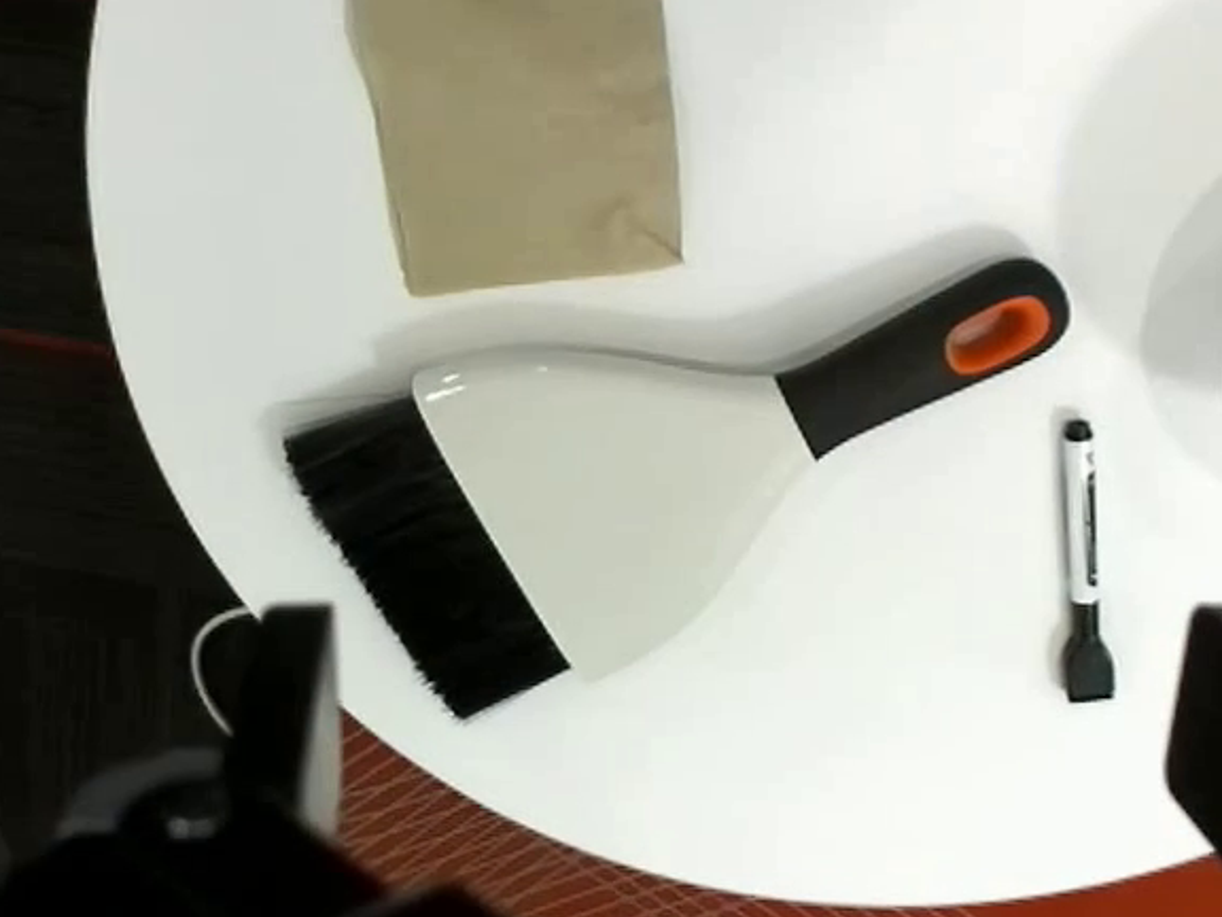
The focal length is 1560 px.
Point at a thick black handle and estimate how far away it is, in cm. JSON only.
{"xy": [979, 330], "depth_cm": 54.4}
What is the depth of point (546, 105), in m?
0.542
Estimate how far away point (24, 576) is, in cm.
152.1
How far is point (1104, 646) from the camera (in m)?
0.616
